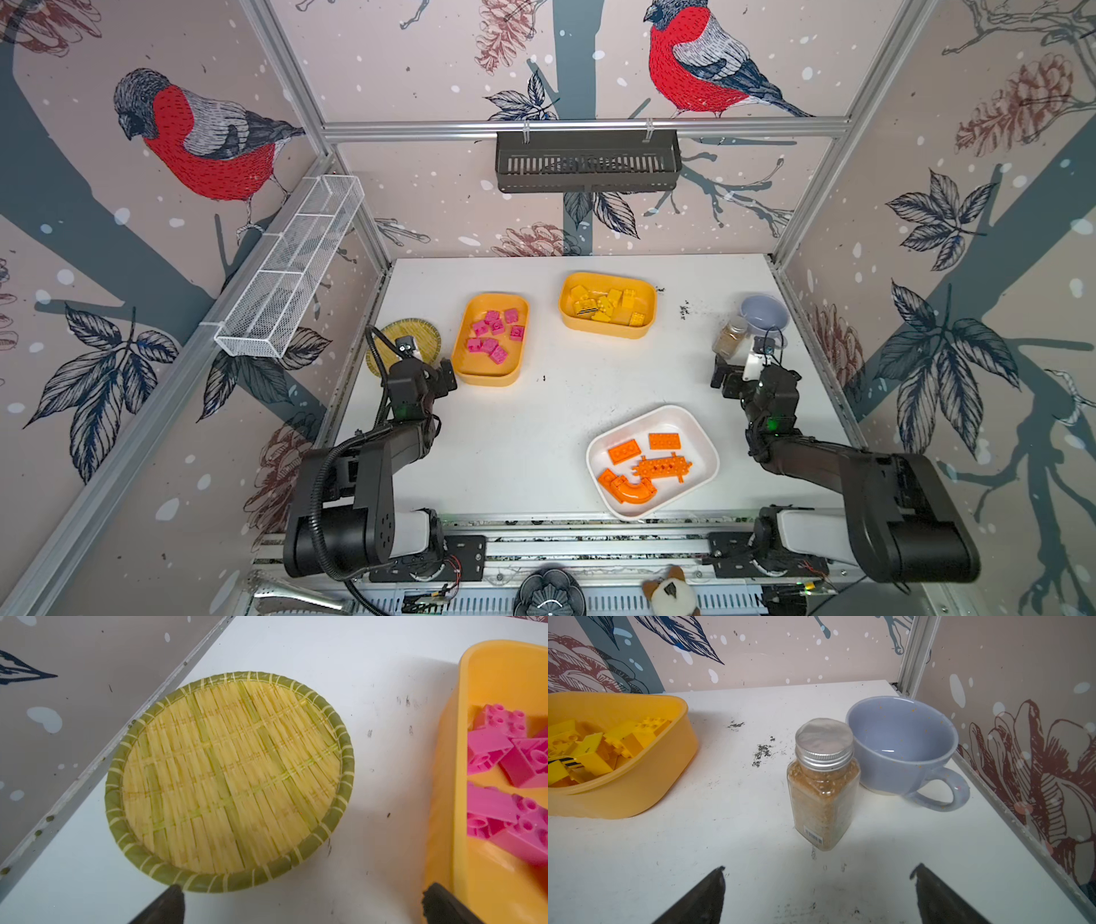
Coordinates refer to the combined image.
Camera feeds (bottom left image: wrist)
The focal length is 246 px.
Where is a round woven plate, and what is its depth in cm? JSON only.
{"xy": [231, 776], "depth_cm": 19.2}
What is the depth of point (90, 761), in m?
0.26
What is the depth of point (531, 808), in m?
0.17
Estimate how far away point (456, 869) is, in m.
0.10
